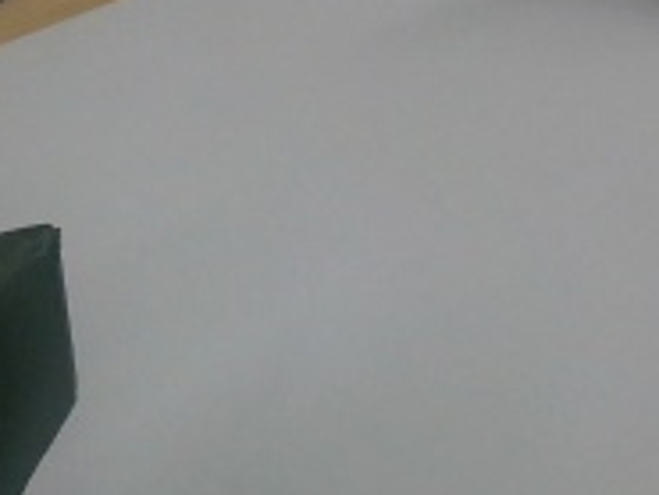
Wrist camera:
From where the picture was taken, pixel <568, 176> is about 32.7 centimetres away.
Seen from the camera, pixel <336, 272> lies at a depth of 28.6 centimetres.
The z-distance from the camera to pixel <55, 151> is 33.2 centimetres.
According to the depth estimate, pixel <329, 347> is 26.2 centimetres from the camera.
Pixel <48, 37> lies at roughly 39.4 centimetres from the camera.
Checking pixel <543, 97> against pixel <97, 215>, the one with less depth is pixel <97, 215>.
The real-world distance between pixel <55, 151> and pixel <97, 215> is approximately 4.7 centimetres.
